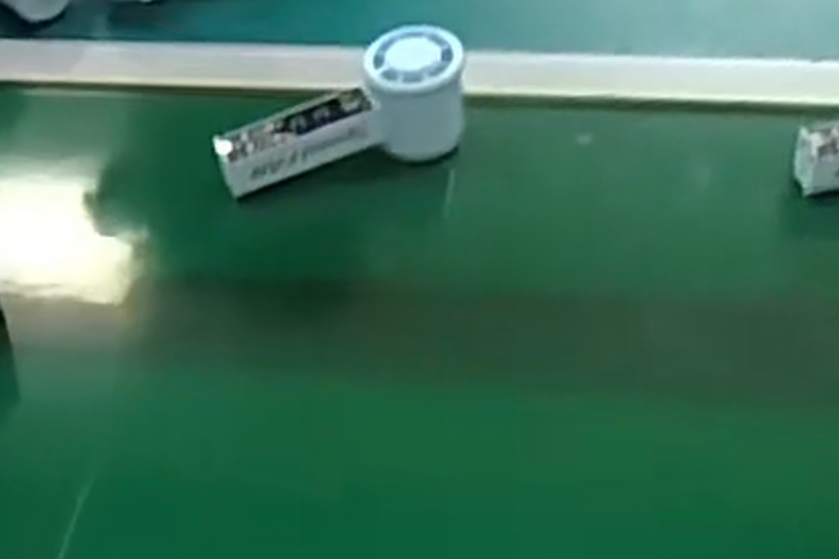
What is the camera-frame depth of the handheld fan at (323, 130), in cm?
76.2
